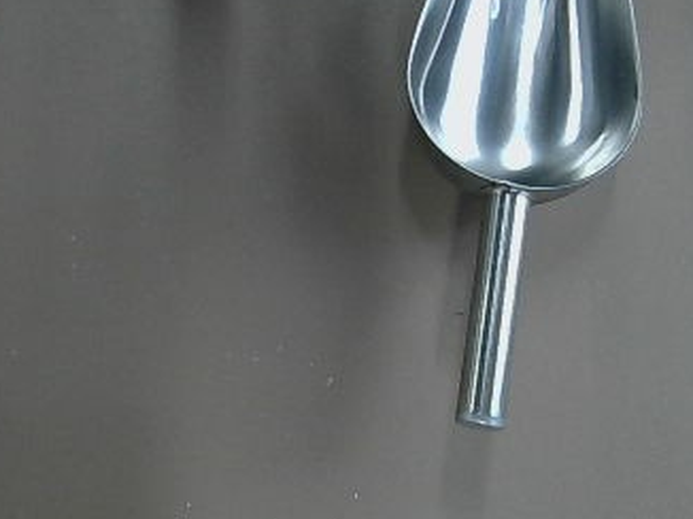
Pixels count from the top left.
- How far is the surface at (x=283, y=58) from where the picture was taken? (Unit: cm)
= 44.1
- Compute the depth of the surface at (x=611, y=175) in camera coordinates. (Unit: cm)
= 44.5
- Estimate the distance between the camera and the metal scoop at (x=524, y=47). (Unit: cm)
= 42.8
